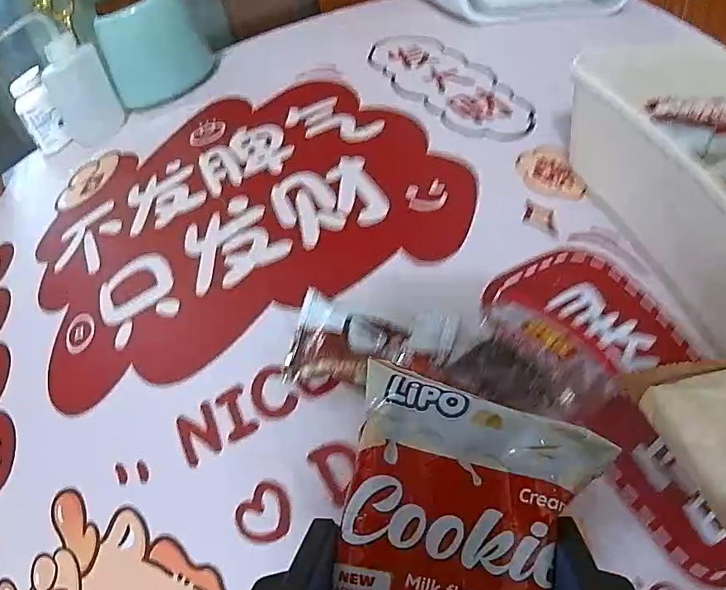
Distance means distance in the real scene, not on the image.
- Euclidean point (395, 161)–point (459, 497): 29.6 cm
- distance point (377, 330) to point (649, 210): 17.1 cm
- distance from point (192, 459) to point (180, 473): 1.0 cm
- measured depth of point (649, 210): 25.9 cm
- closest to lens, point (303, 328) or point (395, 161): point (303, 328)
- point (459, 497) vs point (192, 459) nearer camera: point (459, 497)
